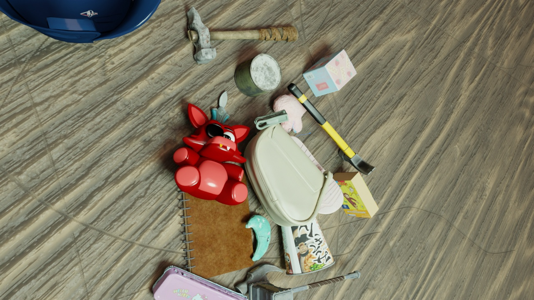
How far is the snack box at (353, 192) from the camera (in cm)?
106.1
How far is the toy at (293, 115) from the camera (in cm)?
98.9
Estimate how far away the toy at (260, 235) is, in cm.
90.3
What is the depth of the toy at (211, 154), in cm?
79.9
